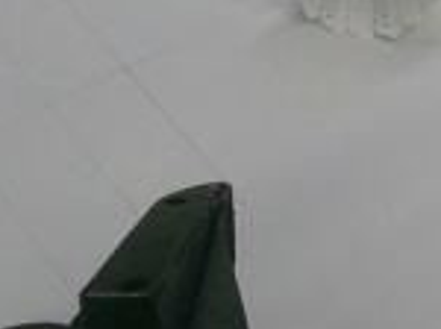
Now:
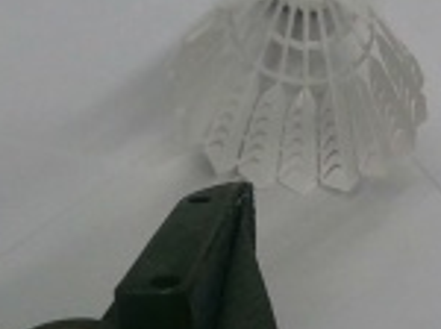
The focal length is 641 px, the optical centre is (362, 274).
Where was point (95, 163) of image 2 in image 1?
[223, 9]
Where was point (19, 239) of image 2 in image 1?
[171, 45]
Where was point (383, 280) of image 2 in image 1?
[420, 96]
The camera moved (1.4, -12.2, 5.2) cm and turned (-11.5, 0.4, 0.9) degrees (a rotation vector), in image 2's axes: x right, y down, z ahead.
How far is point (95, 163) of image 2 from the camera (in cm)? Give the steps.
Same point in image 1: (223, 9)
Lens distortion: small
Without the rotation = (223, 9) rotated by (11.5, -0.4, -0.9) degrees = (196, -156)
Shift in y = -156 − 163 = -319 px
Pixels from centre = -156 − 274 = -430 px
Depth = (focal length × move down − pixels from centre × move ahead) / shift = (641 × (-12.2) − (-430) × 5.2) / (-319) = (-7820.2 − (-2236)) / (-319) = -5584.2 / (-319) = 17.5 cm
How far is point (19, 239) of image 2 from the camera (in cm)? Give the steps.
Same point in image 1: (171, 45)
Lens distortion: small
Without the rotation = (171, 45) rotated by (11.5, -0.4, -0.9) degrees = (142, -111)
Shift in y = -111 − 239 = -350 px
Pixels from centre = -111 − 274 = -385 px
Depth = (focal length × move down − pixels from centre × move ahead) / shift = (641 × (-12.2) − (-385) × 5.2) / (-350) = (-7820.2 − (-2002)) / (-350) = -5818.2 / (-350) = 16.6 cm
